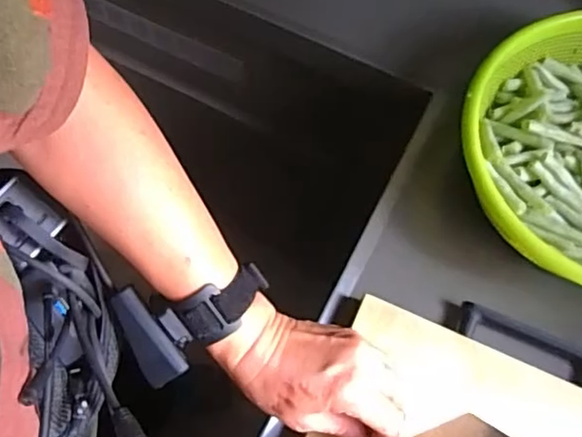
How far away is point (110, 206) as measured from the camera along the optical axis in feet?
1.10

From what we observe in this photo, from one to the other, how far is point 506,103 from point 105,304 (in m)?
0.38

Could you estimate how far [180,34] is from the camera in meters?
0.72

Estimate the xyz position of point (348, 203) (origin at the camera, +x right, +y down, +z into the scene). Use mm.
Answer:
(92, -22, 962)

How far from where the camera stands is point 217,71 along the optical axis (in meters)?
0.76

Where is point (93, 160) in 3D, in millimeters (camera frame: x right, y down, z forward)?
(-112, -32, 322)

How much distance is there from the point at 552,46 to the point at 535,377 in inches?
11.25

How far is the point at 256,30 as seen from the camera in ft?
2.02

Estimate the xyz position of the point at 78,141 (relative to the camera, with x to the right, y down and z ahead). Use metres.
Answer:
(-0.119, -0.042, 0.318)

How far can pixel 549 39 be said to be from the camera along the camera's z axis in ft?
1.73

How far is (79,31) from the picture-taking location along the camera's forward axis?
0.907 ft

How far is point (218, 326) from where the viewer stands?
361mm

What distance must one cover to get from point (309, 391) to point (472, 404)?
149 millimetres

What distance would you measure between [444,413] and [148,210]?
0.26 metres

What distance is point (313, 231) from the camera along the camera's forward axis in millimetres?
1003

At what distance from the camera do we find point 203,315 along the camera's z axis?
1.178ft

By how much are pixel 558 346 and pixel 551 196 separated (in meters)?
0.12

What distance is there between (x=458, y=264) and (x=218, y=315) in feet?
0.82
